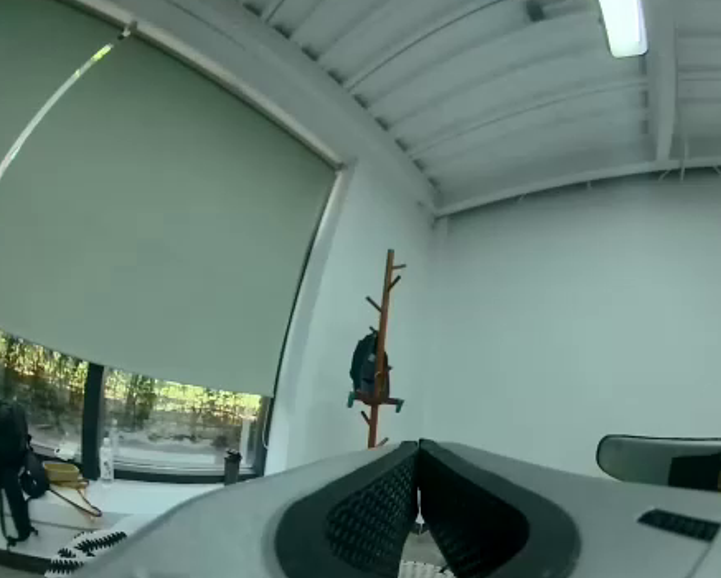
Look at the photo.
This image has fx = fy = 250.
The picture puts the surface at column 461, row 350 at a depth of 1.67m.
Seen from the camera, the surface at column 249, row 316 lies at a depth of 1.31m.
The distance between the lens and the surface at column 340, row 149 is 1.72m.
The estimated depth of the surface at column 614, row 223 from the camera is 1.16m.
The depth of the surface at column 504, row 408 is 1.28m.
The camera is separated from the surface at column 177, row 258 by 1.10m.
